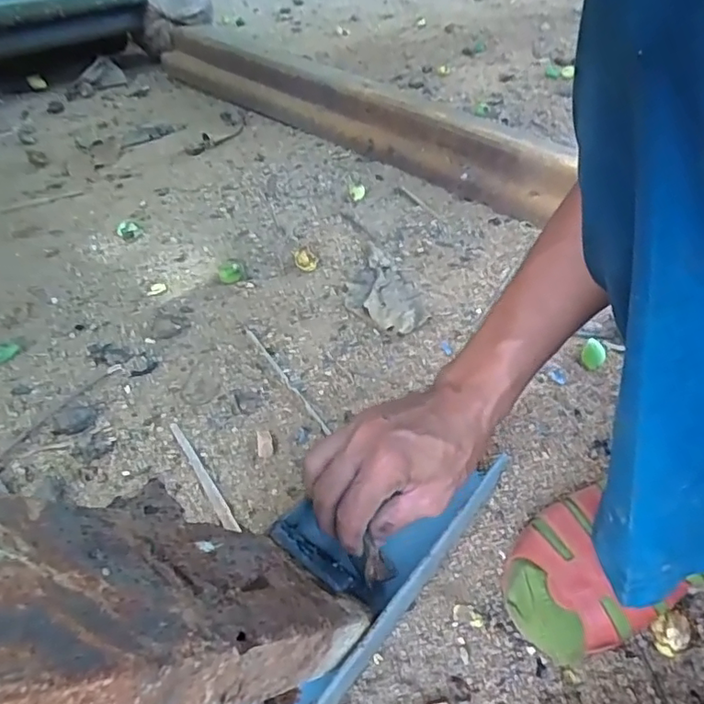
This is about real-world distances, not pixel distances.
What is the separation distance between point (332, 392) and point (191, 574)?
0.327 meters

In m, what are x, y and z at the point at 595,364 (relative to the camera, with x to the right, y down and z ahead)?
(0.243, 0.012, 0.572)

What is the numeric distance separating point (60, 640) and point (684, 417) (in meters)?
0.232

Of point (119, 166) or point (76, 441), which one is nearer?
point (76, 441)

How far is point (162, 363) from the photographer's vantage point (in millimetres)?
561

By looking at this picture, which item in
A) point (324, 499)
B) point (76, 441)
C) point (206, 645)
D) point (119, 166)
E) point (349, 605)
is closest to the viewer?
point (206, 645)

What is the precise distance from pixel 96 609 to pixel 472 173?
0.744 metres

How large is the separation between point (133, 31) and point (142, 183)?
0.590 m

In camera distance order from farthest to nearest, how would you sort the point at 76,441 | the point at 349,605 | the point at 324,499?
the point at 76,441, the point at 324,499, the point at 349,605

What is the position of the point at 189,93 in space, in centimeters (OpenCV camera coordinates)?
(-31.3, -49.9, 110.3)

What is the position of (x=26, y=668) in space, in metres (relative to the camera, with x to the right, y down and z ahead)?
(-0.070, 0.068, 0.123)

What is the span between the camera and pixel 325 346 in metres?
0.584

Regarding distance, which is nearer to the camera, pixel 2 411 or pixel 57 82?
pixel 2 411

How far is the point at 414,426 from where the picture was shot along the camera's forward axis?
367 mm

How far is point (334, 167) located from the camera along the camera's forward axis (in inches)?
33.64

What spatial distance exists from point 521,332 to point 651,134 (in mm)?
236

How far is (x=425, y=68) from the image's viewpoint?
1.206 meters

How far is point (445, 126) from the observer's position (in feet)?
2.698

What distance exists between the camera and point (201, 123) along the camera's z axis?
38.71 inches

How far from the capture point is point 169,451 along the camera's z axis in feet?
1.590

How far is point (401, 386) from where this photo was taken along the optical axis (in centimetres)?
54.6

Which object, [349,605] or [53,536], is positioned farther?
[349,605]

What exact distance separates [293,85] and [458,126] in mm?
307
